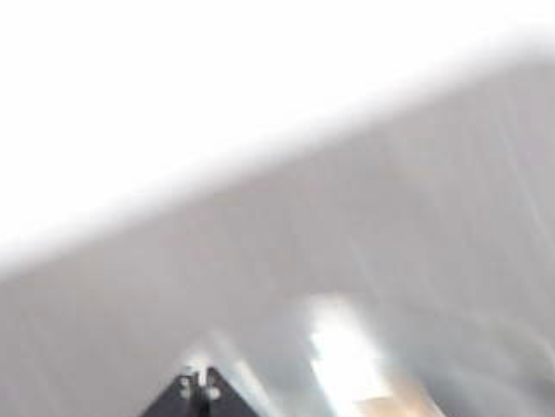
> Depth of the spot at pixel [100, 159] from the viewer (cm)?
approx. 87 cm
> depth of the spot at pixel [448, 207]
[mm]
approx. 774 mm
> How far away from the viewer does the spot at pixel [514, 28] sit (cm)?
approx. 108 cm
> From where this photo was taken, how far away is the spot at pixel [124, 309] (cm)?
approx. 68 cm
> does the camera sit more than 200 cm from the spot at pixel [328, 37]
no
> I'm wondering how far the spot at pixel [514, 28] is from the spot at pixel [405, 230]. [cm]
approx. 46 cm
